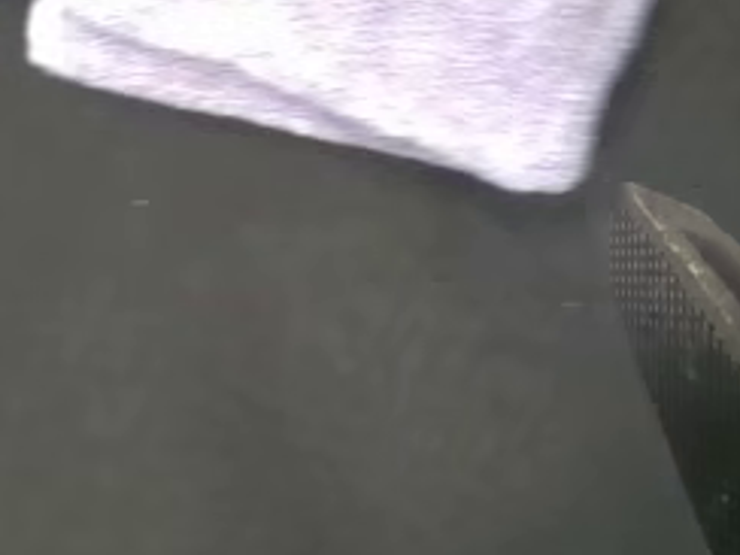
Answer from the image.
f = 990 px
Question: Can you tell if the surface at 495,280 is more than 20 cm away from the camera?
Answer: yes

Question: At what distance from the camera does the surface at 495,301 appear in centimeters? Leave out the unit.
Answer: 27.4

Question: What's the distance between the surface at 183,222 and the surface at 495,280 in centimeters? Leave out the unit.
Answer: 8.5

